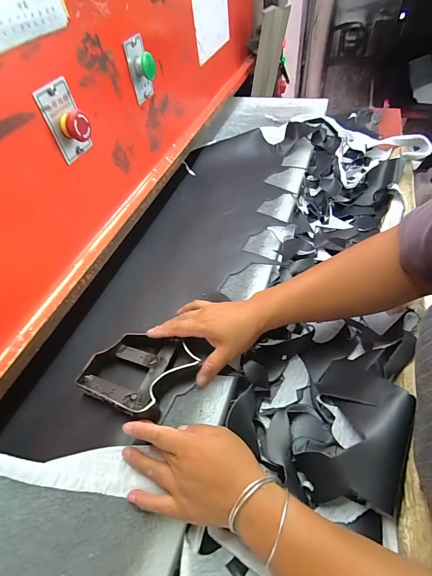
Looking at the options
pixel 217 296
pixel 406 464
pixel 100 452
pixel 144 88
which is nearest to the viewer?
pixel 406 464

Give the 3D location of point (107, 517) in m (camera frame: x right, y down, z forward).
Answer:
(-0.115, 0.245, 0.324)

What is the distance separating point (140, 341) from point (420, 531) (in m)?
0.368

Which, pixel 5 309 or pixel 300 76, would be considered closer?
pixel 5 309

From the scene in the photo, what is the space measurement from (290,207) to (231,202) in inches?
5.15

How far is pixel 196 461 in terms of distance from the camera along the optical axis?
0.307m

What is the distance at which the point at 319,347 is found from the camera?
0.449m

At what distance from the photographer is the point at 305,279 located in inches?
15.87

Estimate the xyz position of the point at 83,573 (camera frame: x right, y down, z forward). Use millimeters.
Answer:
(-129, 278, 296)

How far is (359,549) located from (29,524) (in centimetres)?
32.7

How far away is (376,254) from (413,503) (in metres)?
0.258

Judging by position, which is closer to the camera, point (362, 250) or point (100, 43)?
point (362, 250)

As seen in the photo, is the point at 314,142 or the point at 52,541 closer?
the point at 52,541

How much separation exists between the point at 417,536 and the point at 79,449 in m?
0.361

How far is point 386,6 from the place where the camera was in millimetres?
1683

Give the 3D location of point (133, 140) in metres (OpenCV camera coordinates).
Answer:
(-0.151, -0.272, 0.560)

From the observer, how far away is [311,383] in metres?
0.420

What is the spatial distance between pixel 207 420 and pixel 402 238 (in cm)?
31.5

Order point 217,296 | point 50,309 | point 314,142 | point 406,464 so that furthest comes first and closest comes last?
point 314,142 → point 217,296 → point 50,309 → point 406,464

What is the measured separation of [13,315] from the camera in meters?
0.393

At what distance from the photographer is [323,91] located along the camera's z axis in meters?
1.958

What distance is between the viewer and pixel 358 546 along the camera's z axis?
0.816 feet

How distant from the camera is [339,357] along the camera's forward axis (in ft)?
1.406
